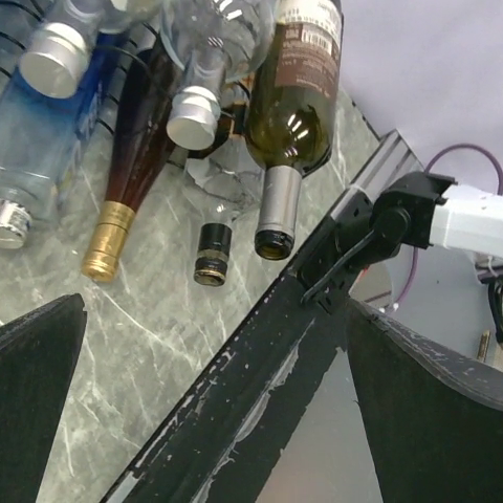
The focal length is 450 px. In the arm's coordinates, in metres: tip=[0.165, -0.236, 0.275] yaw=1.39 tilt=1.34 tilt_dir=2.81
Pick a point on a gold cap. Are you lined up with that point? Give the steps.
Gold cap: pixel (116, 215)
Going straight down, the gripper lands at: (32, 386)
Gap right in the picture ~ 0.031 m
Gap up in the picture ~ 0.136 m
Picture right, in the arm's axes = (cos(yaw), sin(yaw)) = (cos(1.39), sin(1.39)) = (0.180, 0.984)
Picture up, in the arm's axes = (-sin(yaw), cos(yaw)) = (-0.984, 0.180)
Move = gap right * picture right + gap up * picture up = 0.031 * (0.180, 0.984) + 0.136 * (-0.984, 0.180) = (-0.128, 0.055) m
Goal = tip + move = (0.165, -0.236) + (-0.128, 0.055) = (0.037, -0.181) m
Distance to move = sqrt((-0.128)**2 + 0.055**2) = 0.139 m
Lined up (within 0.02 m)? 0.139 >= 0.02, so no
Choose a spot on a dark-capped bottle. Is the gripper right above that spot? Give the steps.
Dark-capped bottle: pixel (289, 123)
Going straight down, the gripper lands at: (32, 386)
Gap right in the picture ~ 0.118 m
Gap up in the picture ~ 0.192 m
Picture right, in the arm's axes = (cos(yaw), sin(yaw)) = (cos(1.39), sin(1.39)) = (0.180, 0.984)
Picture up, in the arm's axes = (-sin(yaw), cos(yaw)) = (-0.984, 0.180)
Move = gap right * picture right + gap up * picture up = 0.118 * (0.180, 0.984) + 0.192 * (-0.984, 0.180) = (-0.168, 0.151) m
Goal = tip + move = (0.165, -0.236) + (-0.168, 0.151) = (-0.003, -0.085) m
Distance to move = sqrt((-0.168)**2 + 0.151**2) = 0.226 m
Lined up (within 0.02 m)? 0.226 >= 0.02, so no
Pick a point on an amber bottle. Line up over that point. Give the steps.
Amber bottle: pixel (145, 146)
Going straight down, the gripper lands at: (32, 386)
Gap right in the picture ~ 0.045 m
Gap up in the picture ~ 0.205 m
Picture right, in the arm's axes = (cos(yaw), sin(yaw)) = (cos(1.39), sin(1.39)) = (0.180, 0.984)
Picture up, in the arm's axes = (-sin(yaw), cos(yaw)) = (-0.984, 0.180)
Move = gap right * picture right + gap up * picture up = 0.045 * (0.180, 0.984) + 0.205 * (-0.984, 0.180) = (-0.194, 0.081) m
Goal = tip + move = (0.165, -0.236) + (-0.194, 0.081) = (-0.029, -0.155) m
Distance to move = sqrt((-0.194)**2 + 0.081**2) = 0.210 m
Lined up before the move (within 0.02 m)? 0.210 >= 0.02, so no
